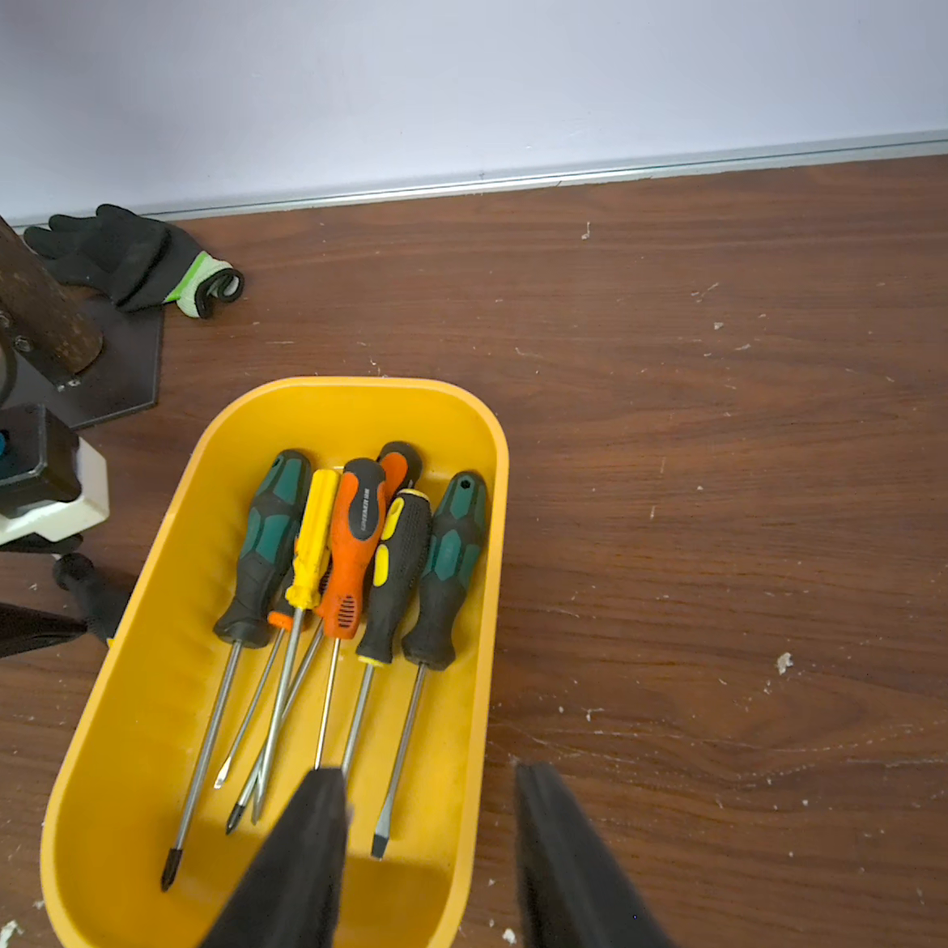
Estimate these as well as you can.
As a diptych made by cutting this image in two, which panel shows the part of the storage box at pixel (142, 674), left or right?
left
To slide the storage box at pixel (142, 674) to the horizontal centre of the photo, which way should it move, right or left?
right
